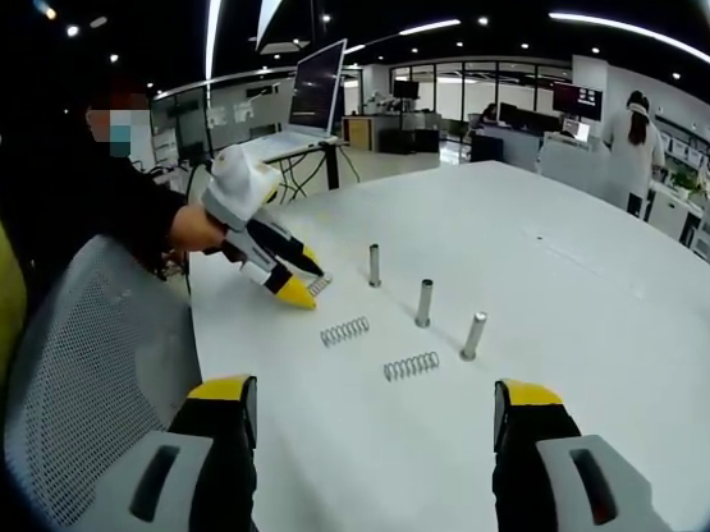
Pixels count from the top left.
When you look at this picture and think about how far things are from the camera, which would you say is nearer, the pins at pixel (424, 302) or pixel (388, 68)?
The closer one is the pins at pixel (424, 302).
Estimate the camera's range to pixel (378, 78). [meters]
Estimated at 5.160 m.
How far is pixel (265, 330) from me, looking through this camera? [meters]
The camera is 0.304 m from pixel (265, 330).
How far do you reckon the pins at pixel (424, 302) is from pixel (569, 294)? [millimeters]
I'd say 241 mm.
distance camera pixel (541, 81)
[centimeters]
Looks like 356.3 cm.
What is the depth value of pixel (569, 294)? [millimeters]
Roughly 304 mm from the viewpoint.
